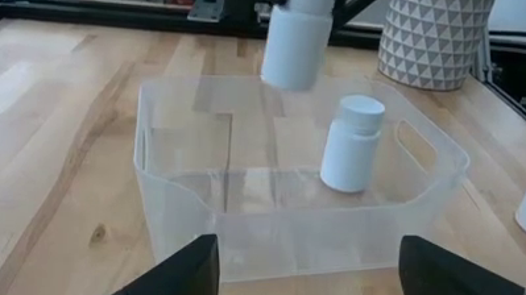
how far away is the surface at 11,140 from the camera in this shot

That's 37.4 cm.

What's the spatial distance between the surface at 78,41 and the white pill bottle located at 296,41?

Close to 43.1 cm.

Verify: the surface at 78,41 has smaller depth from the camera than the white pill bottle located at 296,41.

no

Check whether the distance from the camera to the surface at 460,24 is below 36 cm.

no

From the camera, how far is the surface at 104,225?

The depth is 29.2 cm.

How far is the surface at 104,225 away from the surface at 327,274?

I'd say 15.4 cm.

